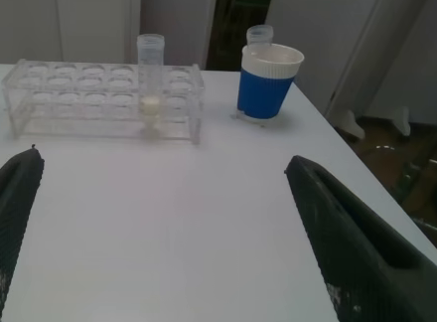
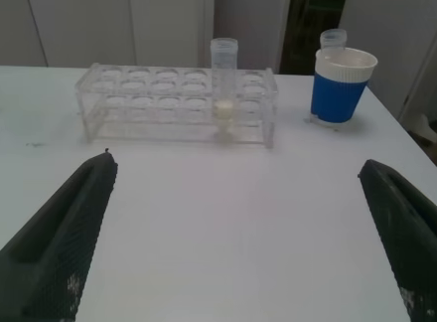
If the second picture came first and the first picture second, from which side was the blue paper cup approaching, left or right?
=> right
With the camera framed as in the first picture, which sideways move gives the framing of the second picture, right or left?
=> left
